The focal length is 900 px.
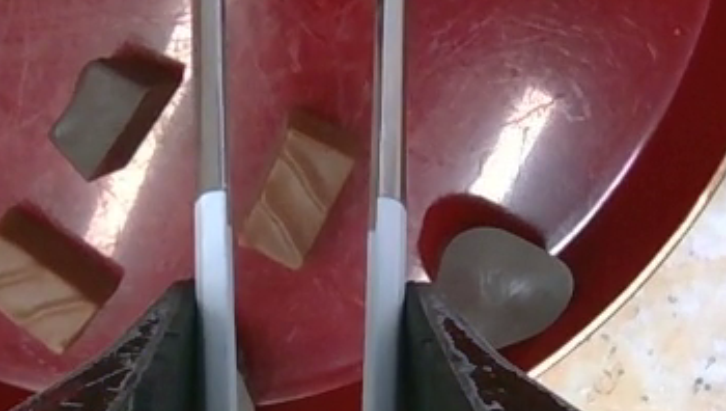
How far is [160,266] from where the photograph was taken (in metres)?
0.239

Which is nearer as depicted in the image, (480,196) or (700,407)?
(480,196)

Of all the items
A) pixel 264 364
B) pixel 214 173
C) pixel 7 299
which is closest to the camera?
pixel 214 173

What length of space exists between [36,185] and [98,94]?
0.045 metres

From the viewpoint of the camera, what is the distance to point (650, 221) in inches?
8.74

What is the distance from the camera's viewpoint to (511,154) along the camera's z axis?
0.768 feet

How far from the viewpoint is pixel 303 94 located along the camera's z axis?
0.228m

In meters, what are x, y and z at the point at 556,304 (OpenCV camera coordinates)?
(0.048, 0.024, 0.226)

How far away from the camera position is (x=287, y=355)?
0.246 meters

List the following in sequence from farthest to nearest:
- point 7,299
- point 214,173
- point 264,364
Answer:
1. point 264,364
2. point 7,299
3. point 214,173

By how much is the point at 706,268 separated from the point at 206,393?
16.8cm

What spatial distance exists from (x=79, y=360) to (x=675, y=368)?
0.166 meters

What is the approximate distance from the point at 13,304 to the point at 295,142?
0.083 metres

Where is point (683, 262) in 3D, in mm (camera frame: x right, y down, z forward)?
(87, 15, 247)

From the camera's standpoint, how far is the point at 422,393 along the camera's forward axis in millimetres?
112

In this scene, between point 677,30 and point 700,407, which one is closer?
point 677,30

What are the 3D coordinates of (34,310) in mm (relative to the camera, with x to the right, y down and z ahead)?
(-83, 27, 225)

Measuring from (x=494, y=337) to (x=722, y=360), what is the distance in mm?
74

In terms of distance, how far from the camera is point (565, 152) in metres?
0.234

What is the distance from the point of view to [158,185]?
9.20 inches

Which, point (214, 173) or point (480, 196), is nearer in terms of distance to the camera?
point (214, 173)

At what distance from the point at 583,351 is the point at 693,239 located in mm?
43

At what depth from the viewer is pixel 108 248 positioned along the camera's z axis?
0.238 meters
